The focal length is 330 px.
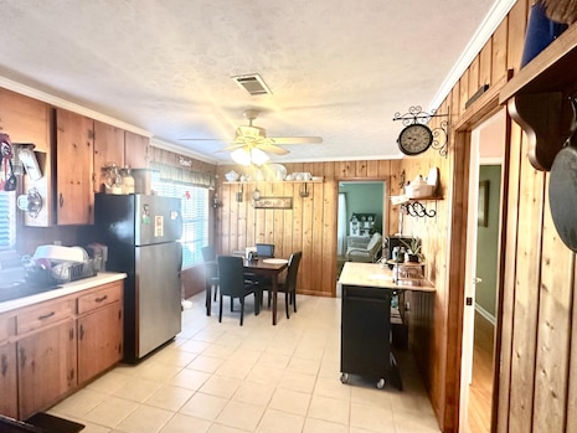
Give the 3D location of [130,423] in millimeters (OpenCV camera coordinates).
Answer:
(-1099, 1436, 2192)

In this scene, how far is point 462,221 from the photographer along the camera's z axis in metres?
2.25

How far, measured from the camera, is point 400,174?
5571mm

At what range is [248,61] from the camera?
6.68 ft

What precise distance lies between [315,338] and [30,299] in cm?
291

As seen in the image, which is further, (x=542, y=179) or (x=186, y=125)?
(x=186, y=125)

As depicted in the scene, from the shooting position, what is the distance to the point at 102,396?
8.20 feet

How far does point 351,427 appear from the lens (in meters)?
2.35

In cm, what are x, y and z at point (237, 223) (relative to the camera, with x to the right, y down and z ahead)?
(-99, 14, 619)

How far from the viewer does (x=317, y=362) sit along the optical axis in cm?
331

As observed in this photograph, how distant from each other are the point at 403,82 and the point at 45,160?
113 inches

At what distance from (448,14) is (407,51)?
1.19 feet

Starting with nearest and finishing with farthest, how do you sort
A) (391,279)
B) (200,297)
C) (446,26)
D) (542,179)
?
(542,179) → (446,26) → (391,279) → (200,297)

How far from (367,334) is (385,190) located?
11.3 ft

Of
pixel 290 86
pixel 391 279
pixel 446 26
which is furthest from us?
pixel 391 279

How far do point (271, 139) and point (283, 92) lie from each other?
1.66 feet

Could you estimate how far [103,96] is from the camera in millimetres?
2592

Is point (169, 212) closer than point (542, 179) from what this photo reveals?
No

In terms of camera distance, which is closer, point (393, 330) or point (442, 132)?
point (442, 132)

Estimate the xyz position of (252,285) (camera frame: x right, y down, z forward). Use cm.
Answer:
(-53, 98, 466)

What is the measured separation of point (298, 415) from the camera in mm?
2443

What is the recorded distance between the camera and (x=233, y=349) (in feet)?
11.5

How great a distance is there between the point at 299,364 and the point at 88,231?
2461 mm
